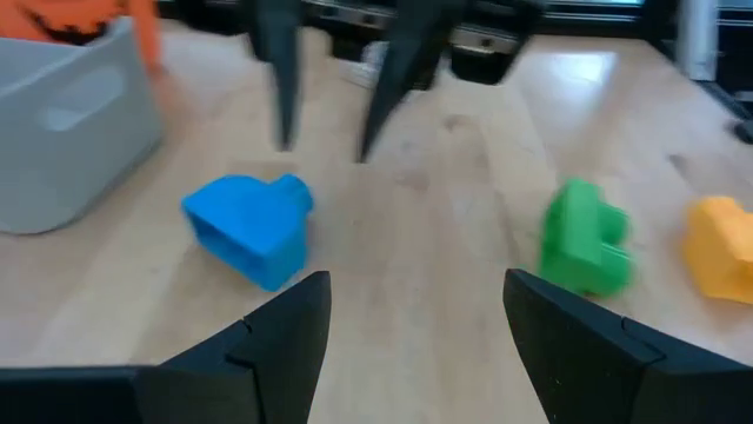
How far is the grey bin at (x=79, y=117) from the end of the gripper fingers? 22.3 centimetres
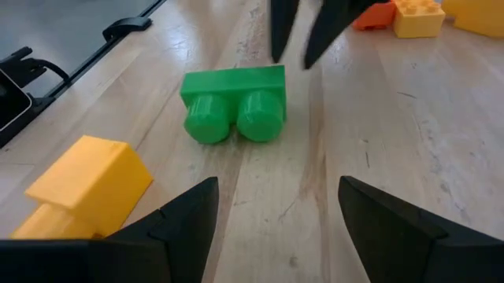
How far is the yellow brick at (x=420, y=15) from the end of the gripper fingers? 20.6 centimetres
